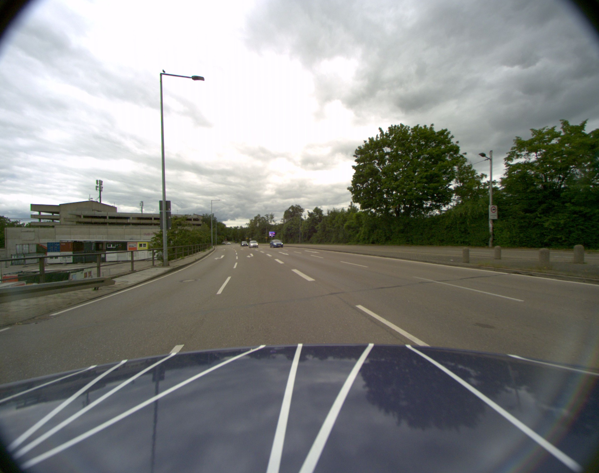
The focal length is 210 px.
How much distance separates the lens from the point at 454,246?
21.5 metres

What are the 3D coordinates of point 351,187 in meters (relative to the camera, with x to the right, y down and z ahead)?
(7.04, -7.07, 29.02)

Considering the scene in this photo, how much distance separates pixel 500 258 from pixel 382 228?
63.0 ft

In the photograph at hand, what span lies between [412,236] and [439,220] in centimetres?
383

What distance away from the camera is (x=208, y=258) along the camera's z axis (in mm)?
20458

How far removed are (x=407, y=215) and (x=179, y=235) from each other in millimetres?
30953

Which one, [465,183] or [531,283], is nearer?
[531,283]

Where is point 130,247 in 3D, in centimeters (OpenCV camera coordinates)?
(-5024, 259, 6217)

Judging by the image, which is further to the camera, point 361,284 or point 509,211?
point 509,211

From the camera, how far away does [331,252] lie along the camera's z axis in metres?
22.1

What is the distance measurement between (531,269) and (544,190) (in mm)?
13549

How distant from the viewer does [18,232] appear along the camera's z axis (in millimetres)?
73576

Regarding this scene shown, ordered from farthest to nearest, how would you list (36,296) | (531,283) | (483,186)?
(483,186)
(531,283)
(36,296)

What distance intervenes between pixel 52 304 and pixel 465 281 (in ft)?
41.0

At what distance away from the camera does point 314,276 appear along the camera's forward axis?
903cm

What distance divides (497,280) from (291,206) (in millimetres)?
68229

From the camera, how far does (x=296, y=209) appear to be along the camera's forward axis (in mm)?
73316

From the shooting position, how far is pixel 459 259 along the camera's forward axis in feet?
40.2

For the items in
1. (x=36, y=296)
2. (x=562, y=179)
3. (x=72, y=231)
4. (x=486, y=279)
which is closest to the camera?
(x=36, y=296)

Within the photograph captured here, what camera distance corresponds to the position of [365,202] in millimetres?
27223

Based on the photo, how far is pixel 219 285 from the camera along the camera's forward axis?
8.03 metres

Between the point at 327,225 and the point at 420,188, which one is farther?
the point at 327,225

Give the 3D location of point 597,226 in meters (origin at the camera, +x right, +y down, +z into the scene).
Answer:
(18.90, -0.77, 13.38)
